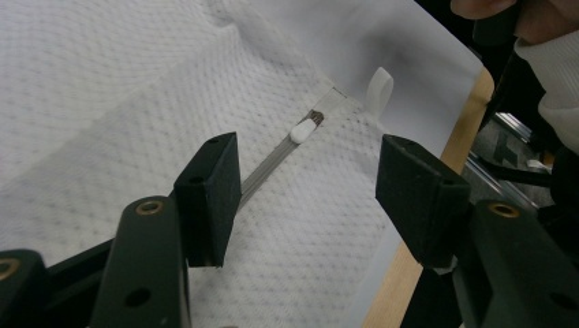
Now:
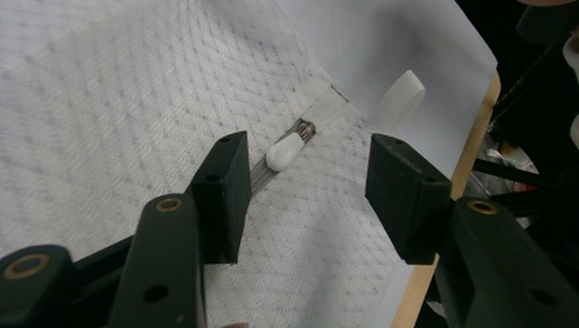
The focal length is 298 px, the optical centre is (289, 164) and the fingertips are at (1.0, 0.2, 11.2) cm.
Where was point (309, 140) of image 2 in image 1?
[319, 123]
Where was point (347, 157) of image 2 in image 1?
[347, 132]
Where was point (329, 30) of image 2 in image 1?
[330, 51]
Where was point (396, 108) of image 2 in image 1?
[377, 95]
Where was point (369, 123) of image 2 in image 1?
[363, 110]
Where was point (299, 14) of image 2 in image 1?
[306, 42]
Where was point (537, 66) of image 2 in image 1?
[511, 64]
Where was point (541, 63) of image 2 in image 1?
[512, 61]
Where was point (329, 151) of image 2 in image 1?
[334, 128]
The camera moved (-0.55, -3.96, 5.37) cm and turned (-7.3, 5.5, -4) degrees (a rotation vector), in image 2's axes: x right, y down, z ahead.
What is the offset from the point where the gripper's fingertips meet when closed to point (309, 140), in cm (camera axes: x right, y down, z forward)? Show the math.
Match in image 1: (319, 123)
Lens distortion: small
With the camera's turn undone = (319, 123) rotated by (7.3, -5.5, 4) degrees = (295, 85)
Parallax in y = 85 - 140 = -55 px
Pixels from centre = 85 - 164 = -79 px
Depth = (focal length × move down - pixels from centre × move ahead) / parallax = (298 × (-3.96) - (-79) × 5.37) / (-55) = (-1180.08 - (-424.23)) / (-55) = -755.85 / (-55) = 13.7 cm
Right of the camera = (x - centre x) × depth / focal length = (309 - 289) × 13.7 / 298 = 0.9 cm
Down from the camera = (y - centre y) × depth / focal length = (140 - 164) × 13.7 / 298 = -1.1 cm
Offset = (right, down, depth) - fingertips = (0.9, -1.1, 13.7) - (1.0, 0.2, 11.2) = (-0.1, -1.3, 2.5) cm
Would the fingertips close on that exact spot? no
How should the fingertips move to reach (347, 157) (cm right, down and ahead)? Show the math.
Match in image 1: (347, 132)
Lens distortion: small
With the camera's turn undone = (347, 132) rotated by (7.3, -5.5, 4) degrees = (322, 97)
Parallax in y = 97 - 157 = -60 px
Pixels from centre = 97 - 164 = -67 px
Depth = (focal length × move down - pixels from centre × move ahead) / parallax = (298 × (-3.96) - (-67) × 5.37) / (-60) = (-1180.08 - (-359.79)) / (-60) = -820.29 / (-60) = 13.7 cm
Right of the camera = (x - centre x) × depth / focal length = (347 - 289) × 13.7 / 298 = 2.7 cm
Down from the camera = (y - centre y) × depth / focal length = (157 - 164) × 13.7 / 298 = -0.3 cm
Offset = (right, down, depth) - fingertips = (2.7, -0.3, 13.7) - (1.0, 0.2, 11.2) = (1.7, -0.5, 2.5) cm
Would the fingertips close on that exact spot? no
